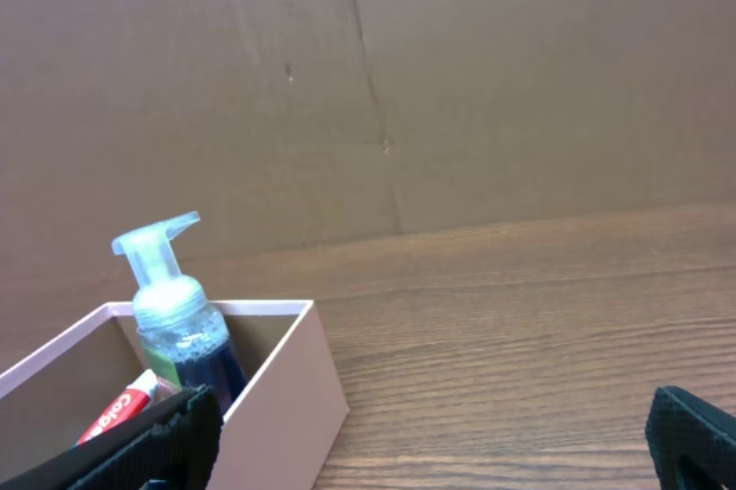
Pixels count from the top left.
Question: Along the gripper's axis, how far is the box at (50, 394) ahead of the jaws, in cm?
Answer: 16.6 centimeters

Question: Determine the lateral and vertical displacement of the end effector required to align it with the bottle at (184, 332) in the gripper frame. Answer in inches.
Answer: left by 6.1 inches; down by 3.7 inches

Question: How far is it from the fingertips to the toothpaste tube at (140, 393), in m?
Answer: 0.330 meters

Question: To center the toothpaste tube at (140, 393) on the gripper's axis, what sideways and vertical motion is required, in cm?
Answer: left by 21.6 centimeters; down by 16.7 centimeters

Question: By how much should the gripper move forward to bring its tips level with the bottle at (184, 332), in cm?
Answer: 16.1 centimeters

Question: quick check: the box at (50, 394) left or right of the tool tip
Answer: left

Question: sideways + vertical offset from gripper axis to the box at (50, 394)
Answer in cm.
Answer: left by 26.3 centimeters; down by 15.0 centimeters

